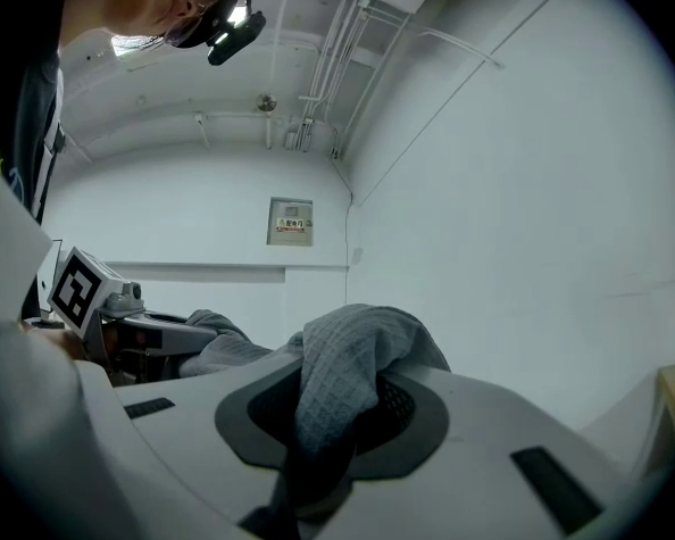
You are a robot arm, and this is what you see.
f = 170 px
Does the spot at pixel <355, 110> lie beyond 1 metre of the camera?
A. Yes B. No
A
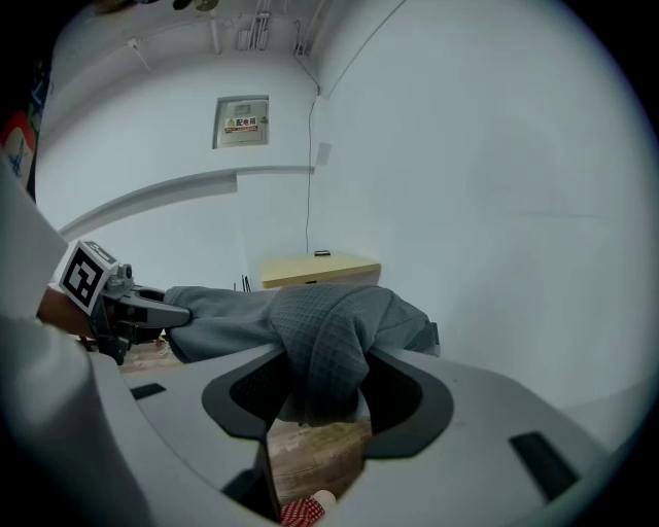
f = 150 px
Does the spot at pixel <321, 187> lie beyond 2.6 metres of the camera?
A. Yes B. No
B
